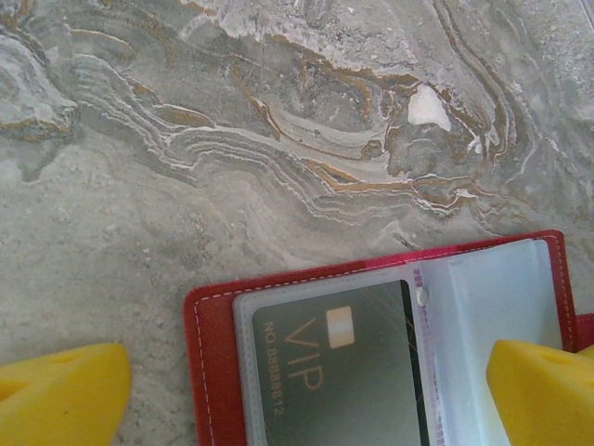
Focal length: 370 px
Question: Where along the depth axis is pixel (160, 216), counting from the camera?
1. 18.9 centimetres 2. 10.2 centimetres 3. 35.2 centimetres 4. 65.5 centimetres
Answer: 2

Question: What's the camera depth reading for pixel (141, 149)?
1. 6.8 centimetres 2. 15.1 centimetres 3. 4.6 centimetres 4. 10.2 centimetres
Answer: 4

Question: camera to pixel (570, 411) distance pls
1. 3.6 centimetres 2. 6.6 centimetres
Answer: 2

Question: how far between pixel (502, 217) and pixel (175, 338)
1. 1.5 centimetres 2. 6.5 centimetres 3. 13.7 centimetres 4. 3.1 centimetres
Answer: 3

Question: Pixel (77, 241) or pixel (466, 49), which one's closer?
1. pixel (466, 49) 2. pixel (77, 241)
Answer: 2

